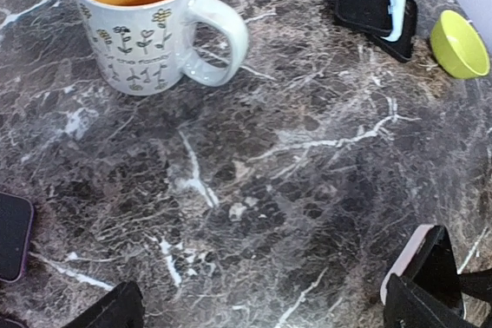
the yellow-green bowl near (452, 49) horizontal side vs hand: right
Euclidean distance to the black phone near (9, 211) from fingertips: 8.7 in
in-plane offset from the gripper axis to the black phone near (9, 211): left by 8.0 in / down by 1.4 in
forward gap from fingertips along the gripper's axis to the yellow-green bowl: 11.6 in
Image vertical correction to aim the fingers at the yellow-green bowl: up
